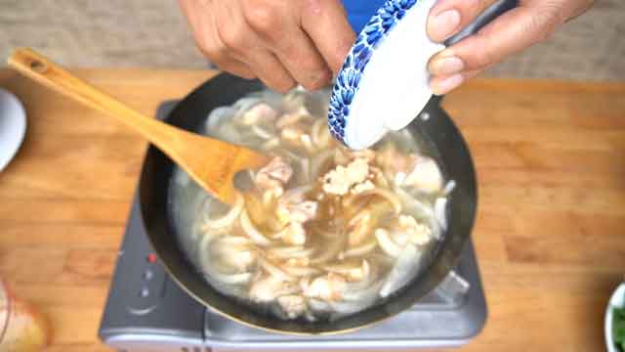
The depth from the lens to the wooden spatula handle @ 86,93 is 64.4 cm.
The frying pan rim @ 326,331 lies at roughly 58.7 cm from the camera.
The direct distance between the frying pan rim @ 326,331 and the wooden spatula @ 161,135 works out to 21.4 cm.
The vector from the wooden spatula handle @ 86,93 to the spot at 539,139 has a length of 45.4 cm.
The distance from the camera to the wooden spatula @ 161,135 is 65.9 cm.
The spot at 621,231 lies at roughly 75.6 cm from the camera.
